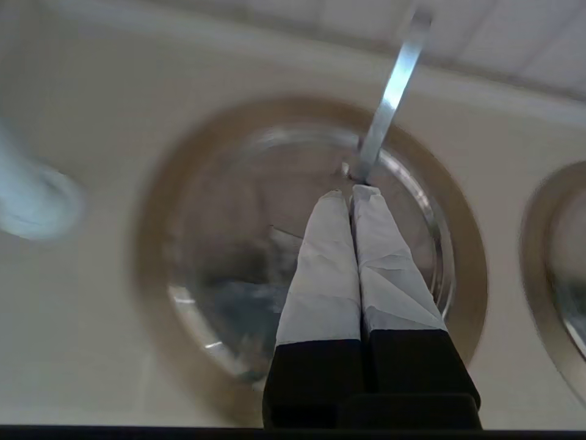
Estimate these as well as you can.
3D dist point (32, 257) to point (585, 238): 0.484 m
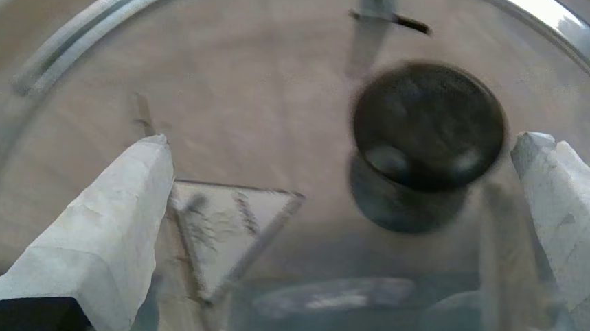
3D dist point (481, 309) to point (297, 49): 0.110 m
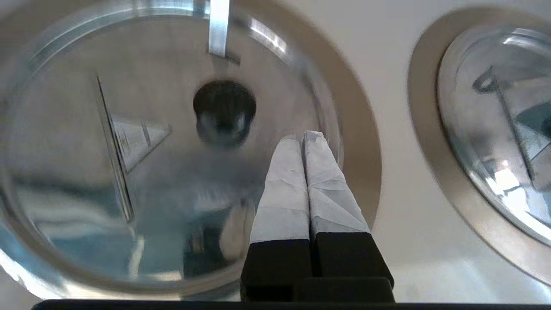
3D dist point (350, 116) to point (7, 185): 0.249 m
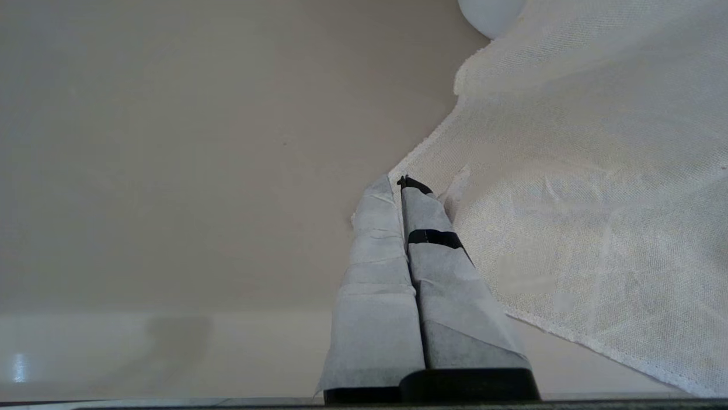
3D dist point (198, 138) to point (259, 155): 0.043 m
